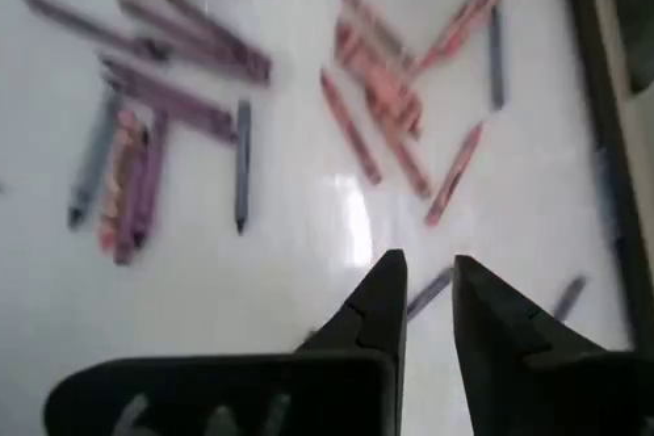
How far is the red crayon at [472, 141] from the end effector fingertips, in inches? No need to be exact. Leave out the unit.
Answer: 10
